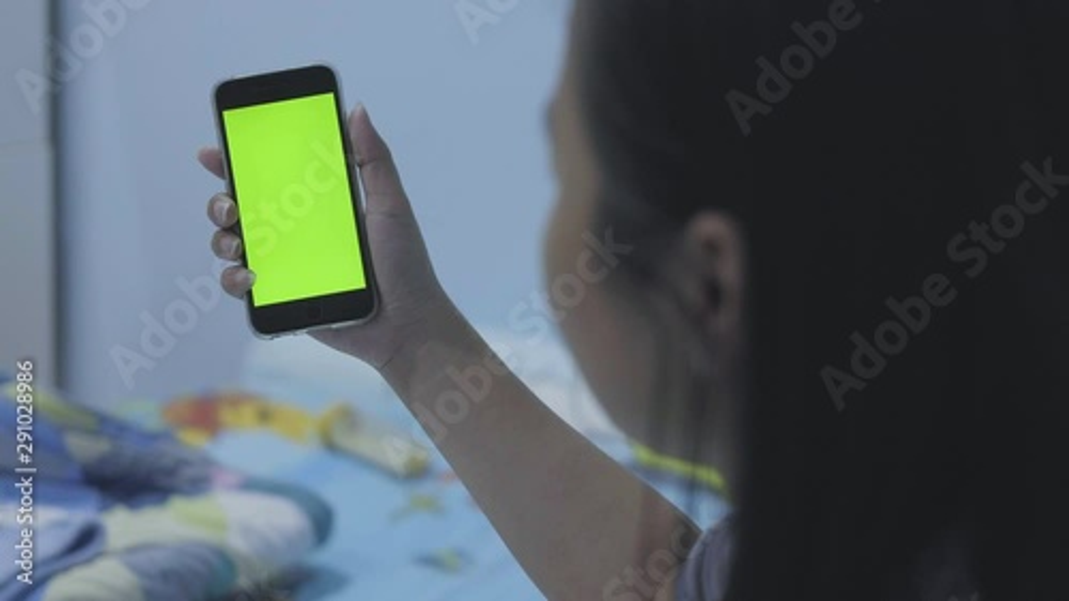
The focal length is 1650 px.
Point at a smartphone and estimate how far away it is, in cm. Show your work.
Position in the image: (296, 199)
Edge pixels: (272, 73), (319, 328)
Size in pixels = √((319 − 272)² + (328 − 73)²) = 259 px
True size ≈ 13.8 cm
Depth = focal length × true size ÷ size in pixels = 1650 × 13.8 ÷ 259 = 87.9 cm
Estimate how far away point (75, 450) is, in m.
1.072
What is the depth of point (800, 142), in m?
0.685
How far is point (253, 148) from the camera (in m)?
0.883
